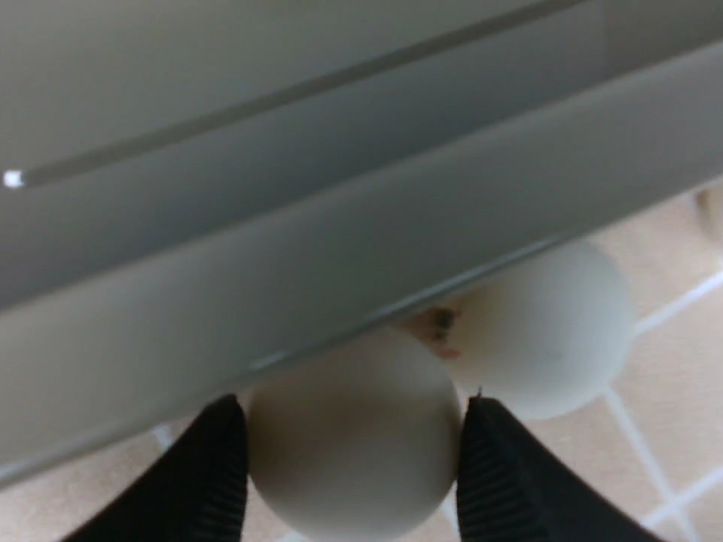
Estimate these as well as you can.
The depth of the surface at column 126, row 289 is 7cm.
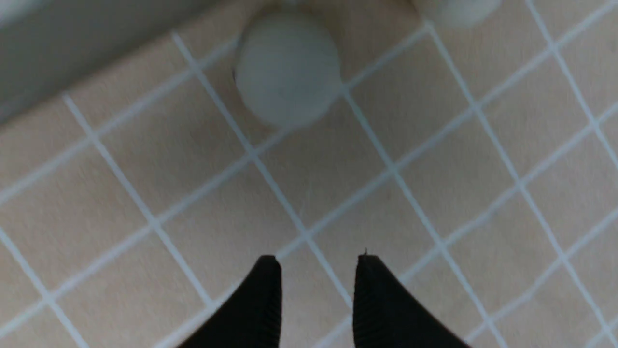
The depth of the surface at column 485, row 233 is 20cm.
